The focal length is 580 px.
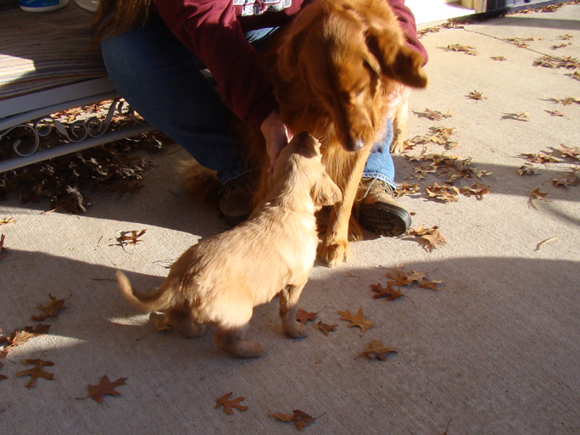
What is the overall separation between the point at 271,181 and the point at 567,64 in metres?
3.86

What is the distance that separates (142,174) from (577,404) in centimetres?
262

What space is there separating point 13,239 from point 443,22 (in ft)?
16.3

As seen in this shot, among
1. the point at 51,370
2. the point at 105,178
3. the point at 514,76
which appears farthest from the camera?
the point at 514,76

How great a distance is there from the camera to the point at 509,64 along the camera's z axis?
5226 millimetres

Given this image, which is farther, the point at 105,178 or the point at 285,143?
the point at 105,178

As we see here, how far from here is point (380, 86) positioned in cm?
235

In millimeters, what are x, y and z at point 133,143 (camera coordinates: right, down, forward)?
(-1099, -517, 3979)

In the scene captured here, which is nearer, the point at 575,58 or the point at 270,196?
the point at 270,196

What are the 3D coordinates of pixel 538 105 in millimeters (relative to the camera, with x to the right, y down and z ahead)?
(1835, -827, 4491)

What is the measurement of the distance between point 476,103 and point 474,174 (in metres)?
1.13

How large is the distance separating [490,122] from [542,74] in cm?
114

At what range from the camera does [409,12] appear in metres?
2.94

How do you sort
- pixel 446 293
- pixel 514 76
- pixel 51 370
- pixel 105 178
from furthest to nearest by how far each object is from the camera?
1. pixel 514 76
2. pixel 105 178
3. pixel 446 293
4. pixel 51 370

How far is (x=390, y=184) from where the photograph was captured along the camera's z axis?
3091 mm

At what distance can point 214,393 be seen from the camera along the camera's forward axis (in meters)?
2.11

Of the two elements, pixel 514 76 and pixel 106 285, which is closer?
pixel 106 285

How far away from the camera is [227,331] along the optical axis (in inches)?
83.7

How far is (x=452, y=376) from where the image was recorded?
222cm

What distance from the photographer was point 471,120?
14.0 feet

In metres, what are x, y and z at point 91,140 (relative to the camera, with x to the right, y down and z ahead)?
(-1.08, -0.42, 3.05)

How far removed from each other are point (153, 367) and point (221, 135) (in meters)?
1.31

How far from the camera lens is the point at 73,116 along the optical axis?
4.26 m
